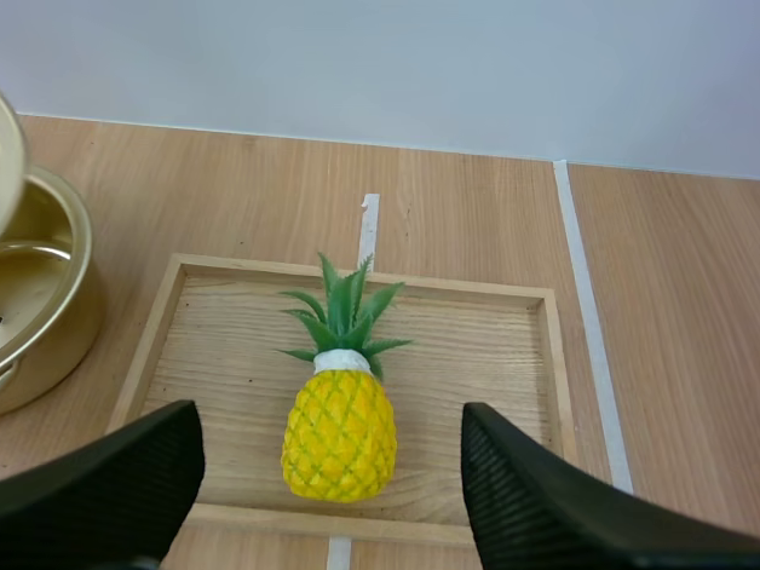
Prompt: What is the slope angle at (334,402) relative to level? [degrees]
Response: 14 deg

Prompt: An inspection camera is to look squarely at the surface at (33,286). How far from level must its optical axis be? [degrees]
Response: 89 deg

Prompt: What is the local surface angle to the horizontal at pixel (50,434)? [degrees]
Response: 0 deg

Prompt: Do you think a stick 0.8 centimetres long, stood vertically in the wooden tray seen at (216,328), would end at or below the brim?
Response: yes

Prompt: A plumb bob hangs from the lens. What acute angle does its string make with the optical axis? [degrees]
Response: 32 deg

